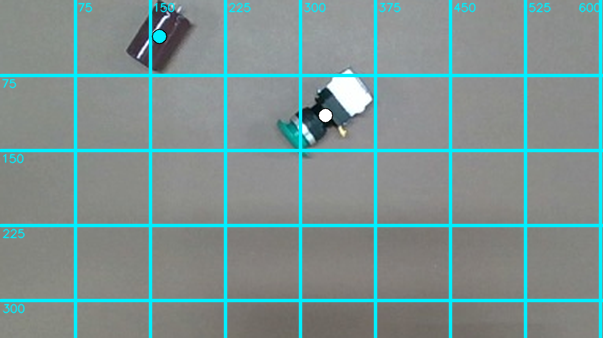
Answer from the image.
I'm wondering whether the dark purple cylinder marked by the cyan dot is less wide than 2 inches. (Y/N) Y
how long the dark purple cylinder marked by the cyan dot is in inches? Maybe 2.2 inches.
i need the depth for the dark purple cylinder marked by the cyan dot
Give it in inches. Around 19.5 inches.
